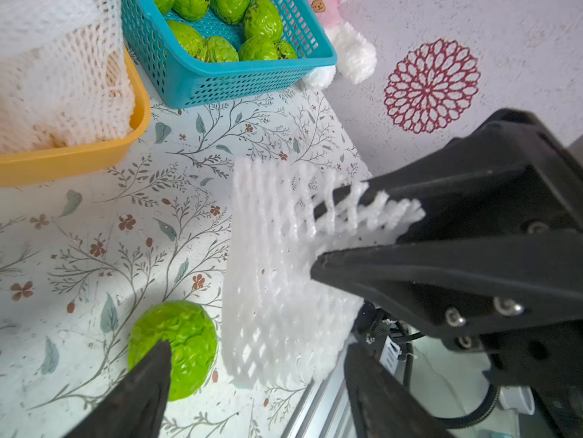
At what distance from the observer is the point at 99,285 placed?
0.653ft

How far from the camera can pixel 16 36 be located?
0.473ft

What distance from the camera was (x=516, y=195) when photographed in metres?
0.099

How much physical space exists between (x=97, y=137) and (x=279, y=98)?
1.182 feet

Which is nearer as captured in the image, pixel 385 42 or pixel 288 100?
pixel 288 100

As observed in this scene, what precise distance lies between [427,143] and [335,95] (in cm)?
24.3

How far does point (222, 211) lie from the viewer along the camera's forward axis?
0.307 m

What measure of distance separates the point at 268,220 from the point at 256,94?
39.7cm

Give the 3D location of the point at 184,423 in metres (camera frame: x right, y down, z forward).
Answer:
(-0.098, 0.174, 0.213)

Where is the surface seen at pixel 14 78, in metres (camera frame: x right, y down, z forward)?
(-0.193, -0.092, 0.146)

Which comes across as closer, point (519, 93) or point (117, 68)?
point (117, 68)

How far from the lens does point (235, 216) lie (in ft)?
0.324

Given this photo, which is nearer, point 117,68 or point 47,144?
point 47,144

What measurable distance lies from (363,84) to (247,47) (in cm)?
33.5

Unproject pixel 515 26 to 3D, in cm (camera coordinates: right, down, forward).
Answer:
(37.2, -30.3, 46.0)

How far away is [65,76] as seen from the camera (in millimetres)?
167

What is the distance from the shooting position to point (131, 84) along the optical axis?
0.706 feet

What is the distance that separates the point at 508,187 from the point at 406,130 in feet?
1.863

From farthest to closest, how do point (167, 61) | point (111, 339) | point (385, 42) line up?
point (385, 42)
point (167, 61)
point (111, 339)

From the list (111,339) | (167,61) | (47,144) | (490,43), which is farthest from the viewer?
(490,43)

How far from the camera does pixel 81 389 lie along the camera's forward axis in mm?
173

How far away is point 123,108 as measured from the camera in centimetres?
20.1

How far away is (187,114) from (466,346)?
351mm
